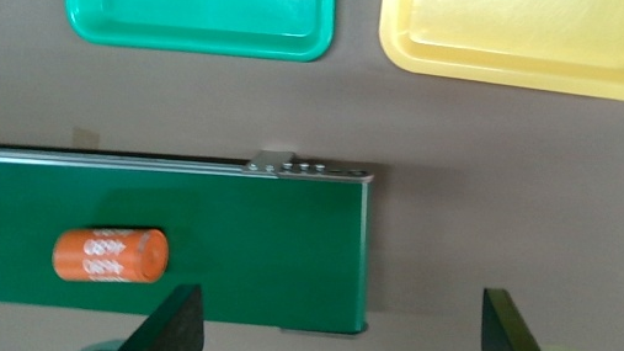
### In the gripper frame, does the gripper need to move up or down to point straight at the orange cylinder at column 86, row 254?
down

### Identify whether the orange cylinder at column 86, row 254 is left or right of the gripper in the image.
left

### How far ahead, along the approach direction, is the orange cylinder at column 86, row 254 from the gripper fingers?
0.24 metres

